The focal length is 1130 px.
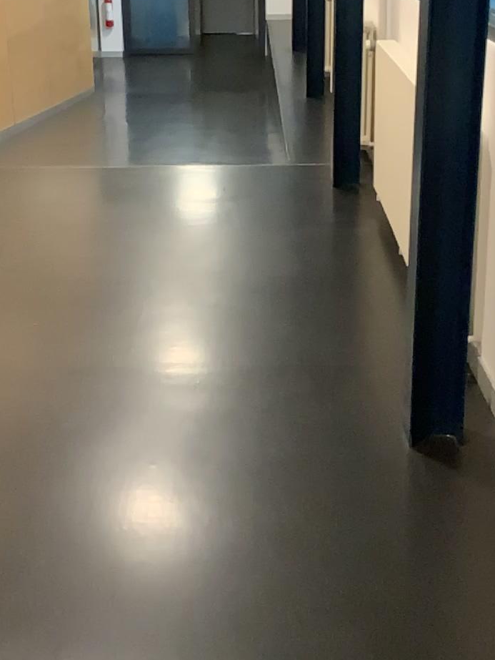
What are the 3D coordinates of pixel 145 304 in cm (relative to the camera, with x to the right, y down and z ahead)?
(-39, -10, 438)

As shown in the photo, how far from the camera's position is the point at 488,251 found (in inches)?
123

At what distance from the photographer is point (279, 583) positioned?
2.59 meters

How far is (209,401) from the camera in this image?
3.52m

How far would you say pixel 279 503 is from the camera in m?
2.94

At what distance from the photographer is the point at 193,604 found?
2.52 meters

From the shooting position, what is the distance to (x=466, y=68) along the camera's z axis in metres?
2.92

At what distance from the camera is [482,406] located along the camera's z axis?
3315 mm

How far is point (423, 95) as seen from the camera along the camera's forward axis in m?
3.00

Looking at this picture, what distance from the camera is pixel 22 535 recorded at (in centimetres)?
280
